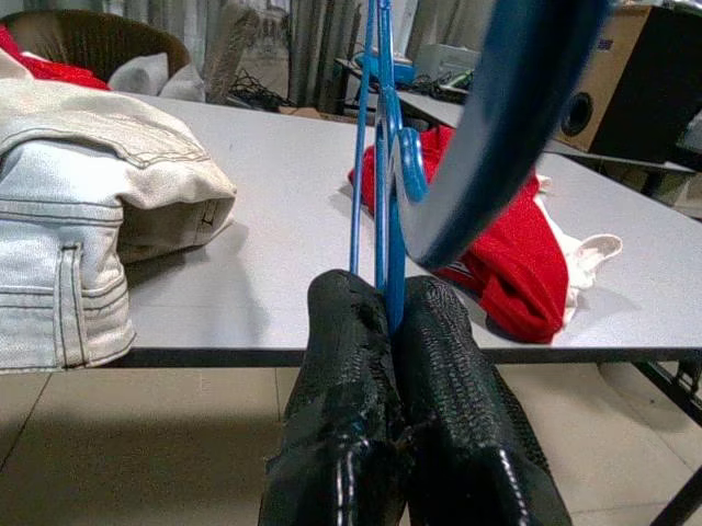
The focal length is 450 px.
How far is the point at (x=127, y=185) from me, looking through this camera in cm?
21
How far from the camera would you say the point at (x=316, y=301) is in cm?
8
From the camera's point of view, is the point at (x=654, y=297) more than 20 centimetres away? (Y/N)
Y
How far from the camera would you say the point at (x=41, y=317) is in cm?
18
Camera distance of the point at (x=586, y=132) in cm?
113
